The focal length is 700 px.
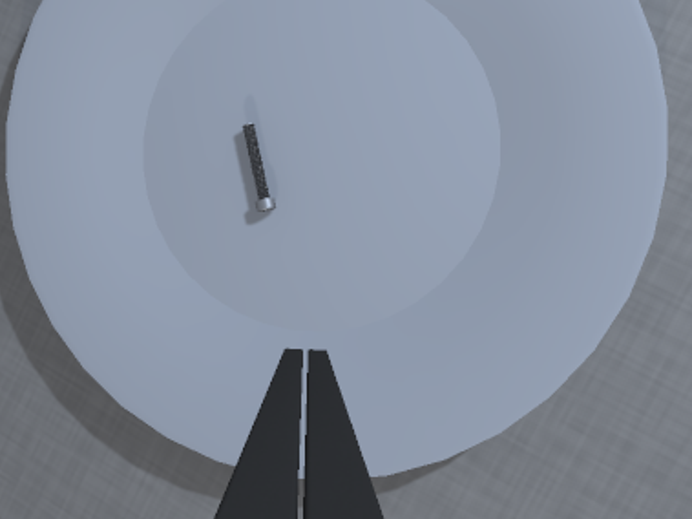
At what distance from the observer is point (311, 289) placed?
0.273 metres

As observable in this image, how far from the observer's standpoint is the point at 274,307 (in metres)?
0.275

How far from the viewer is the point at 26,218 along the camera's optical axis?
271mm

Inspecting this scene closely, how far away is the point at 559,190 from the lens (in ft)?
0.835

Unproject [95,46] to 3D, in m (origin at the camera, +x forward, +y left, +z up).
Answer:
(0.272, 0.101, 0.086)

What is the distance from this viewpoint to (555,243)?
0.833 feet

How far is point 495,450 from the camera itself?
27.1 centimetres

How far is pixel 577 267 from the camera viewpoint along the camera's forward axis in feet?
0.822

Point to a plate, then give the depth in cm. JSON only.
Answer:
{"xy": [380, 123], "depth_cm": 26.8}

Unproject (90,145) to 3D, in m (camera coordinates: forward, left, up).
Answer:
(0.276, 0.104, 0.046)

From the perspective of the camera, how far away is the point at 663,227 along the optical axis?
0.858 feet

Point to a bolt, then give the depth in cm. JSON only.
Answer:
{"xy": [258, 170], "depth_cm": 26.9}
